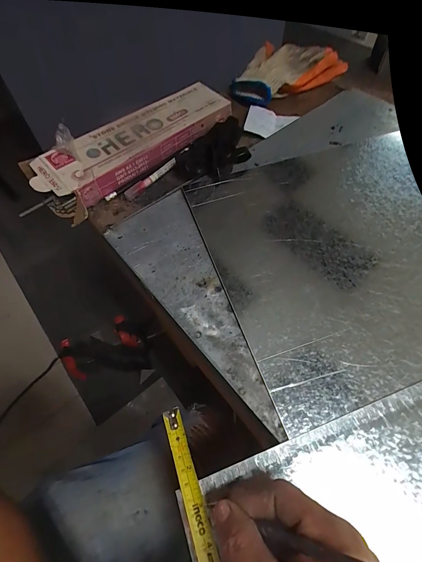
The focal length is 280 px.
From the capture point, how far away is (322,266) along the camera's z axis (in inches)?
13.21

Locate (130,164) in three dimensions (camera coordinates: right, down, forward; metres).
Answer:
(-0.117, -0.169, 0.409)

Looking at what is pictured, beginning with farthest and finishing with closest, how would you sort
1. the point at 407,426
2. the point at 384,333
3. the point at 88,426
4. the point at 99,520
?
1. the point at 88,426
2. the point at 99,520
3. the point at 384,333
4. the point at 407,426

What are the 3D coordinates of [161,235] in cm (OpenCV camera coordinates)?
(-6.5, -6.0, 37.1)

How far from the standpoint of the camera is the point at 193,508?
8.70 inches

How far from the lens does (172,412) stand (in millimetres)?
257

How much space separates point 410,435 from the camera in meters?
0.237

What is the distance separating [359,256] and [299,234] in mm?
75

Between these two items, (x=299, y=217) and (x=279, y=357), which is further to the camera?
(x=299, y=217)

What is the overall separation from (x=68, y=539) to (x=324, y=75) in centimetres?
82.6

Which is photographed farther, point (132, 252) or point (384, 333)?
point (132, 252)

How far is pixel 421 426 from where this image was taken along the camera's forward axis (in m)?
0.240

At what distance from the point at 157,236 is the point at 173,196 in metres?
0.080

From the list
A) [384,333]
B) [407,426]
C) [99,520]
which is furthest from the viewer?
[99,520]

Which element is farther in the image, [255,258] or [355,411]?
[255,258]

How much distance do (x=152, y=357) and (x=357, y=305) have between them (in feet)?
2.834

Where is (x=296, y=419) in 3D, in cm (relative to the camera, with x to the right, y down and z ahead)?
(7.6, 12.3, 24.9)

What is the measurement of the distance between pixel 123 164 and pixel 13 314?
188.2 centimetres

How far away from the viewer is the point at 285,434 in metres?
0.244

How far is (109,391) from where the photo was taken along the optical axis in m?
0.895

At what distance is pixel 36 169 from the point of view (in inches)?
15.36

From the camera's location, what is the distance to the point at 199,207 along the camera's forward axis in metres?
0.392

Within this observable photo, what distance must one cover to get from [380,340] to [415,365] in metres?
0.035
